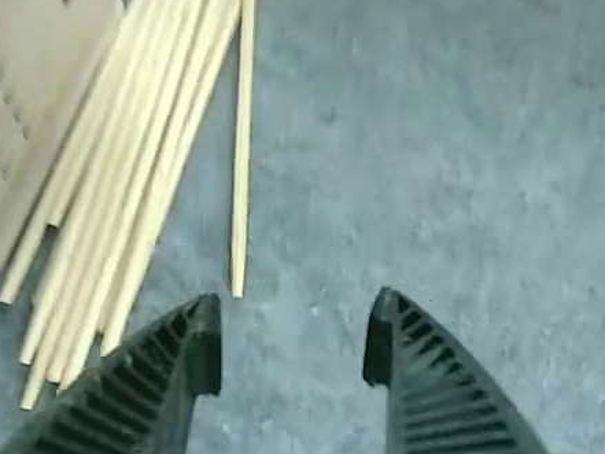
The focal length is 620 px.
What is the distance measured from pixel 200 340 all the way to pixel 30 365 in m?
0.136

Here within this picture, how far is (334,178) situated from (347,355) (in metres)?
0.073

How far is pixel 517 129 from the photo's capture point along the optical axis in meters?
0.290

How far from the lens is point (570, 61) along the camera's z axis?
30.6 centimetres

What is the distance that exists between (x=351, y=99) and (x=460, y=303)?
0.328 ft

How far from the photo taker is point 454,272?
26.5 centimetres

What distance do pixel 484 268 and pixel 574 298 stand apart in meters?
0.040

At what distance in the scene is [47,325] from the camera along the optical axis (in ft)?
0.737

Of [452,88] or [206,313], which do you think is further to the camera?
[452,88]

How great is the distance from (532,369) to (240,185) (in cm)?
14.0

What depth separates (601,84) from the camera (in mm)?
306

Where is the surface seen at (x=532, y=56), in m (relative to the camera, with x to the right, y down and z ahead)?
(0.111, -0.083, 0.303)

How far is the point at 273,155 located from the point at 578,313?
0.145 meters

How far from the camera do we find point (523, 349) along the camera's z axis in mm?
262

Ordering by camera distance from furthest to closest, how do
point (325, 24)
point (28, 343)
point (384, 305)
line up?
point (325, 24) → point (28, 343) → point (384, 305)

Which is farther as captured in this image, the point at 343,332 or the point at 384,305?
the point at 343,332

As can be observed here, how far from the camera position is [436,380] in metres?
0.102

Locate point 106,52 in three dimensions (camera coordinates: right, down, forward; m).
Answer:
(-0.085, -0.075, 0.260)

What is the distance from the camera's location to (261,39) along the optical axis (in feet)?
0.904

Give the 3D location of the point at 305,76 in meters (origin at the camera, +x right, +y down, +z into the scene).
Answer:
(0.001, -0.068, 0.275)

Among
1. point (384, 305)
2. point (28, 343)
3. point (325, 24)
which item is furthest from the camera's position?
point (325, 24)

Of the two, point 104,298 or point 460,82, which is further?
point 460,82

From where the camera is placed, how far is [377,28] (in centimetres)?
29.0
